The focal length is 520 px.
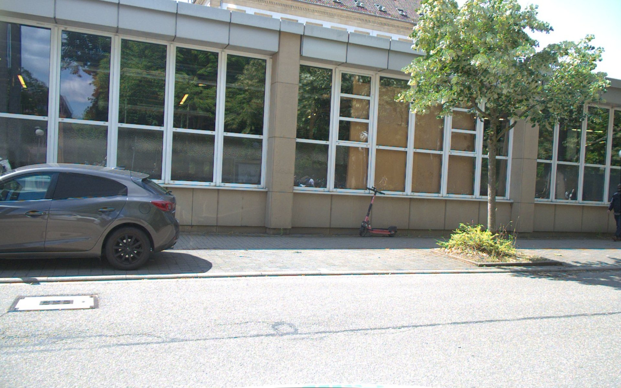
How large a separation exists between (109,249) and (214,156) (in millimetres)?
4809

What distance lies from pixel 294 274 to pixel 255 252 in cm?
195

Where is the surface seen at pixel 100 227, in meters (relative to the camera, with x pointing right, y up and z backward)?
(-3.12, -0.50, -7.57)

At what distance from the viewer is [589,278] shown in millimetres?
9770

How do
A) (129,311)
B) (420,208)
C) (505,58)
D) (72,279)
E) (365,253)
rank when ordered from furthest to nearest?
1. (420,208)
2. (365,253)
3. (505,58)
4. (72,279)
5. (129,311)

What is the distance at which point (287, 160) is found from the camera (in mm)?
12510

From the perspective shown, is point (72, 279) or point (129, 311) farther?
point (72, 279)

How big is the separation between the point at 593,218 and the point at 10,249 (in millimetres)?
16383

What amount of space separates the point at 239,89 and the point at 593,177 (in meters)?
11.7

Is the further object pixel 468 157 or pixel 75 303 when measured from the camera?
pixel 468 157

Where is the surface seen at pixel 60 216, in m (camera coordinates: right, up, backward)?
(-3.61, -0.34, -7.39)

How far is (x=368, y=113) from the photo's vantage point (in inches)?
549

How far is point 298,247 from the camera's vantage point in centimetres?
1110

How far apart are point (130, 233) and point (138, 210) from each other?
34cm

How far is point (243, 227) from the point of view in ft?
41.1

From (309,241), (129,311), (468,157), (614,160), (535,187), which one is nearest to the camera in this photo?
(129,311)

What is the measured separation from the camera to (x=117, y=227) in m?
7.82

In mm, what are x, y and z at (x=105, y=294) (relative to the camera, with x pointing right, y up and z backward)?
(-2628, -1236, -6551)

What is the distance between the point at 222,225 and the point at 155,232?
451cm

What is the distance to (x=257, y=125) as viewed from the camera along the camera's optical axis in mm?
26397

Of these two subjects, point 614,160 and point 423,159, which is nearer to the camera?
point 423,159

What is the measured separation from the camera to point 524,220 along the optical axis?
15.3 meters

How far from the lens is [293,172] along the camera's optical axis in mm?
12563
